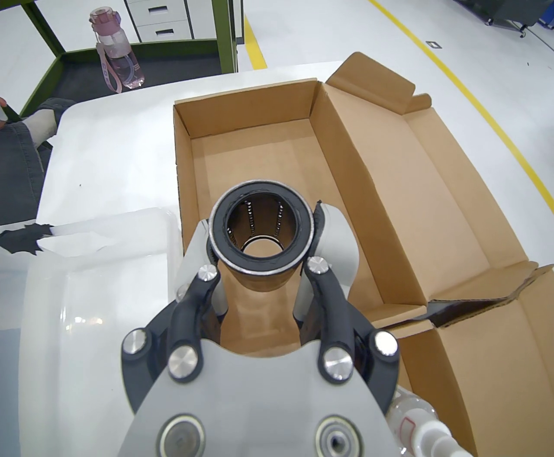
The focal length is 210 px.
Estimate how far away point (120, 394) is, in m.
0.21
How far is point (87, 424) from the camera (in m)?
0.20
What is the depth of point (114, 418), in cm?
20.1
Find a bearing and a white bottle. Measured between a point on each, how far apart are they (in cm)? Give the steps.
Bearing: at (262, 265), depth ≈ 9.8 cm
White bottle: at (415, 415), depth ≈ 11.4 cm
Gap across the image ≈ 13.7 cm
Depth gap = 11.4 - 9.8 = 1.6 cm
Straight-line distance = √(gap across the image² + depth gap²) = √(13.7² + 1.6²) = 13.8 cm
